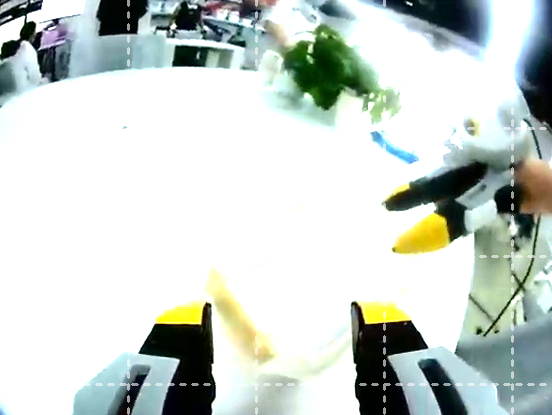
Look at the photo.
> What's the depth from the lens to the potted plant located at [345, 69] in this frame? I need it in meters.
0.502
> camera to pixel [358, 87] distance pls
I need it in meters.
0.546
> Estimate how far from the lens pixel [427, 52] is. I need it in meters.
2.864
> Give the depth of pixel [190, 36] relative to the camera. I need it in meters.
2.904
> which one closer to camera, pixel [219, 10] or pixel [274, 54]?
pixel [274, 54]
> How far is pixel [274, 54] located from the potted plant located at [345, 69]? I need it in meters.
0.366
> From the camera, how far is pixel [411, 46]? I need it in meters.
1.494
